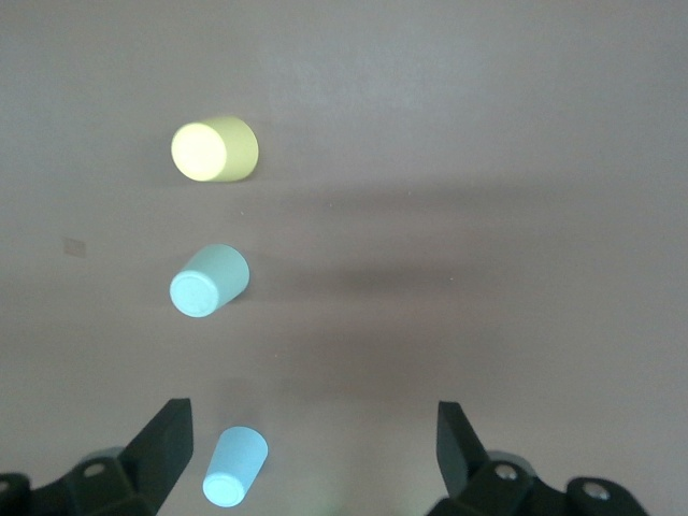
> Nudging the yellow cup at pixel (213, 149) so it sits nearer the image's vertical centre line means moving it which way, left or right?
Right
> Pushed sideways the short way to the frame's border, which border does the yellow cup at pixel (213, 149) hit, left or right?
Left
> Would pulling the light-blue cup at pixel (216, 274) to the left bring it closer to the centre of the photo?
No
